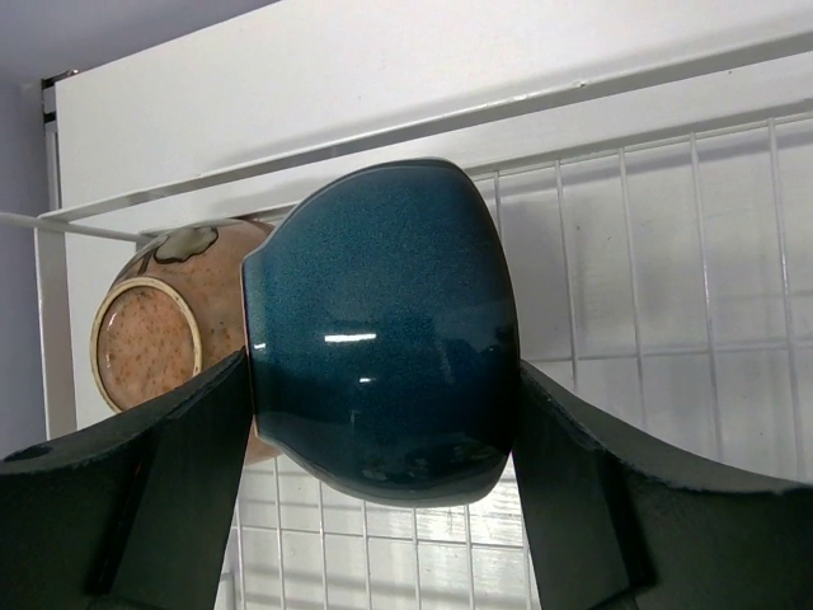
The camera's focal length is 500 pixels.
Input: To reach the tan bowl at column 168, row 320, does the blue bowl at column 379, row 295 need to go left or right, judging by the image?
Output: Left.
Input: After a forward step of 10 cm, would the gripper's fingertips sit beyond the tan bowl at column 168, row 320? Answer yes or no.
Output: Yes.
Input: Depth relative to the camera, the blue bowl at column 379, row 295 vs the tan bowl at column 168, row 320: closer or farther?
Output: Closer.
